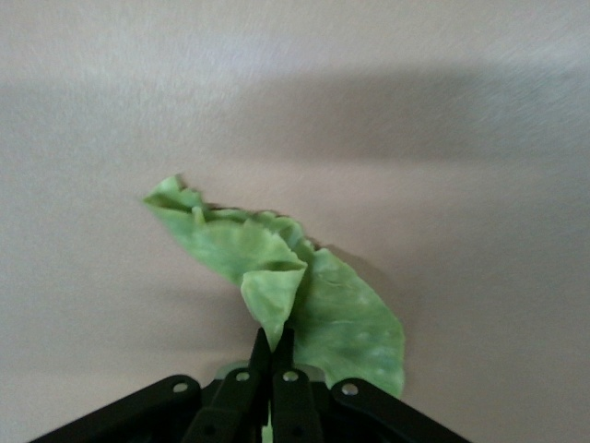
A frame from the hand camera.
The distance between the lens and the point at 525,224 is 145 mm.
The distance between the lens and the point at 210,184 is 148 mm.
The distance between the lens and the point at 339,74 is 132 mm.
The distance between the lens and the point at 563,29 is 123 mm.
